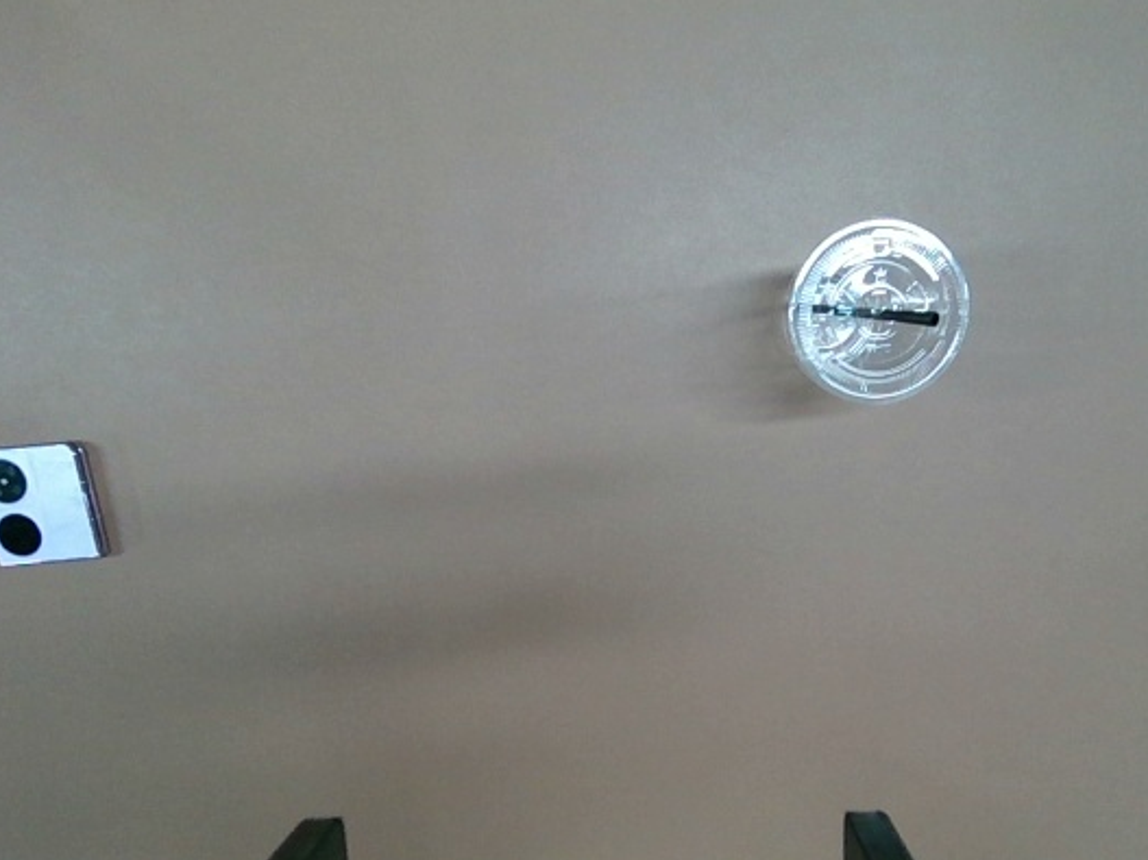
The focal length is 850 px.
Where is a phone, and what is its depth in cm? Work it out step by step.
Location: (40, 501)
Opposite edges: (27, 447), (53, 560)
Span in pixels = √((53 − 27)² + (560 − 447)²) = 116 px
Real span ≈ 8.2 cm
Depth = focal length × real span ÷ span in pixels = 850 × 8.2 ÷ 116 = 60.1 cm
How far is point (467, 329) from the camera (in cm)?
59.0
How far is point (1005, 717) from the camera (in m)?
0.658
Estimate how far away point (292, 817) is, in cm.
67.1
